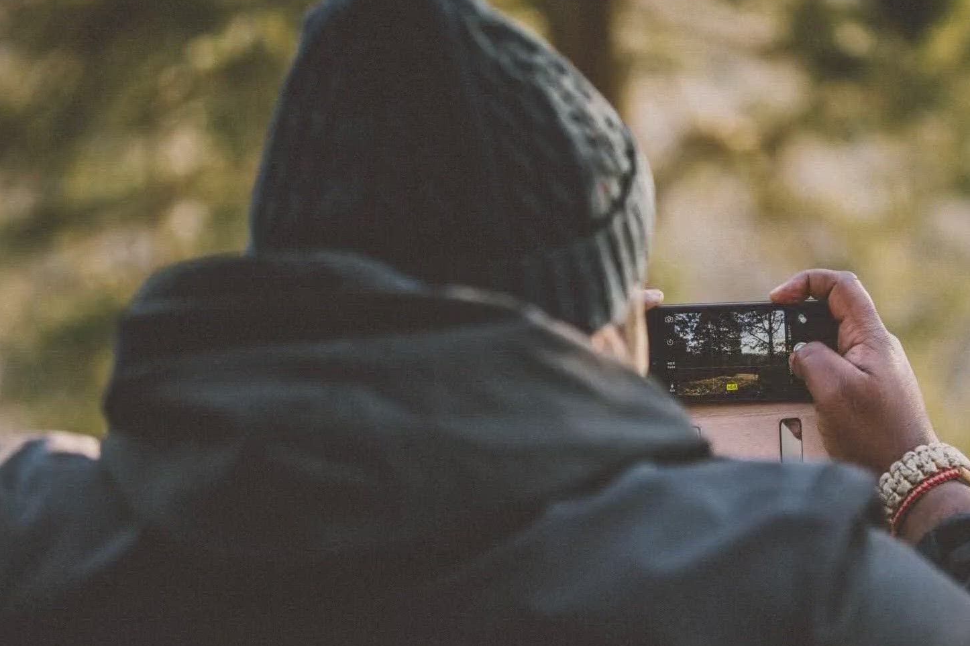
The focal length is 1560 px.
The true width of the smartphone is 78 millimetres.
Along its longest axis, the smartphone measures 147 millimetres.
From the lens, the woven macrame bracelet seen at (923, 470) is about 1034 millimetres away.
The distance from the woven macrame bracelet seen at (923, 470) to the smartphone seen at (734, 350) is 242 millimetres.
